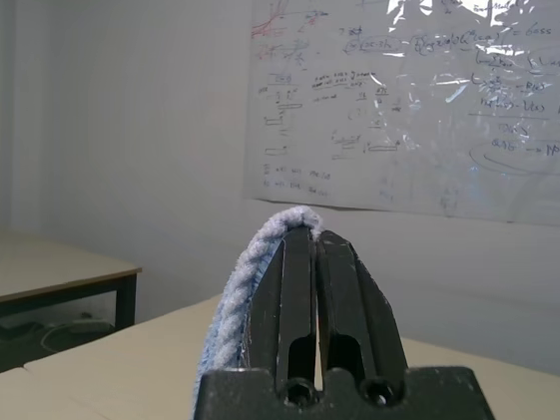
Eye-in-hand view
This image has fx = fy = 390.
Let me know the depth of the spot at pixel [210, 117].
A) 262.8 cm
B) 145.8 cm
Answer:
B
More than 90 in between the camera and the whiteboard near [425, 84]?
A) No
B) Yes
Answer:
A
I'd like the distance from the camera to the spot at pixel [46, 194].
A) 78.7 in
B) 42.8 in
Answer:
A
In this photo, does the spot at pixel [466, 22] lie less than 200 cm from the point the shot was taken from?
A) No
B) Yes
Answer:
B
